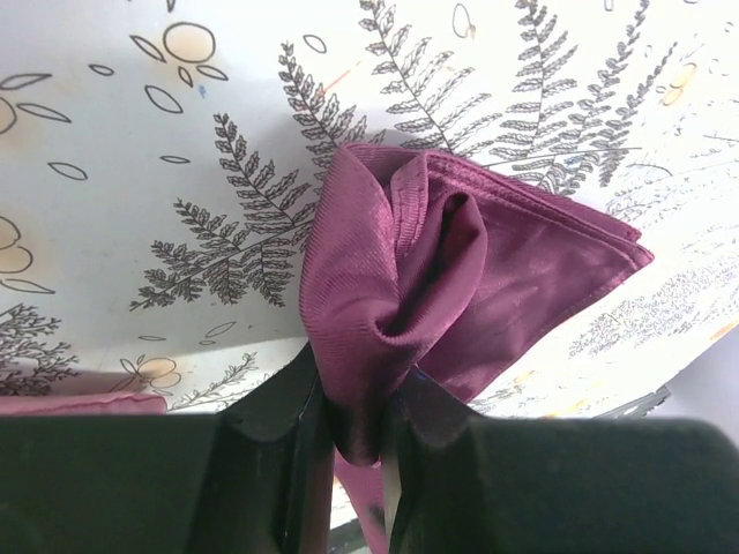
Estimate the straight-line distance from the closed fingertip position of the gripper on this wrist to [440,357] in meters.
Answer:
0.059

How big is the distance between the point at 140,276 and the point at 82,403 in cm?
3.9

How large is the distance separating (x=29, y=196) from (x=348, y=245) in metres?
0.062

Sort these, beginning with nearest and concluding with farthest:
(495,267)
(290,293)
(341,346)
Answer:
(341,346) → (290,293) → (495,267)

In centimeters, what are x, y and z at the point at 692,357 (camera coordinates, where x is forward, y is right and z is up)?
(47.5, 35.2, -8.1)

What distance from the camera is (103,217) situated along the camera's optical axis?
91 millimetres

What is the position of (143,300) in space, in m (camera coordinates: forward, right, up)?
(0.110, -0.053, -0.005)

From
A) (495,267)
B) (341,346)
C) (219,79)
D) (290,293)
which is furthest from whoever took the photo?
(495,267)

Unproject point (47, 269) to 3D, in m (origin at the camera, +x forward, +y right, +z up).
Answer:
(0.094, -0.065, 0.002)

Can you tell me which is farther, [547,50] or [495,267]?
[495,267]

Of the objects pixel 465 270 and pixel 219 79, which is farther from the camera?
pixel 465 270

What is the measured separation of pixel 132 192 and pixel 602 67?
0.119m

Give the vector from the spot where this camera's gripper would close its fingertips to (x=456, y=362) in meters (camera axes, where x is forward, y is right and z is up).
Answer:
(0.053, 0.044, -0.019)

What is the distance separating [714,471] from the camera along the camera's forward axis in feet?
0.100

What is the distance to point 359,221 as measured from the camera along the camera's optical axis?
0.102m

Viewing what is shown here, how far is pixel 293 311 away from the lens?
13.8 cm

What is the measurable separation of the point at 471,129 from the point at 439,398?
6.8cm

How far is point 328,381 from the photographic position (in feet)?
0.314

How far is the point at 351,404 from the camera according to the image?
107 mm

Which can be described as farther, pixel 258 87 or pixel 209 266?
pixel 209 266

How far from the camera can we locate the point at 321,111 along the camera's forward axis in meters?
0.094

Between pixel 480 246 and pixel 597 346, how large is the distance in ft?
0.688

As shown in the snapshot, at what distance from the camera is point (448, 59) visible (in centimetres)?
9.7

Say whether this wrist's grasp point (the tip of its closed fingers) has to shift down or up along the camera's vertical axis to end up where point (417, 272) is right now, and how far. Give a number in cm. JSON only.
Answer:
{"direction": "up", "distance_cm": 2.1}

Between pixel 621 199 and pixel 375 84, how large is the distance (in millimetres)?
124

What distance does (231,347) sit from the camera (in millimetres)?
138

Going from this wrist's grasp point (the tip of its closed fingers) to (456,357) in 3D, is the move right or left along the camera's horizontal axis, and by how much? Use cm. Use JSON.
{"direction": "right", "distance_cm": 4.4}
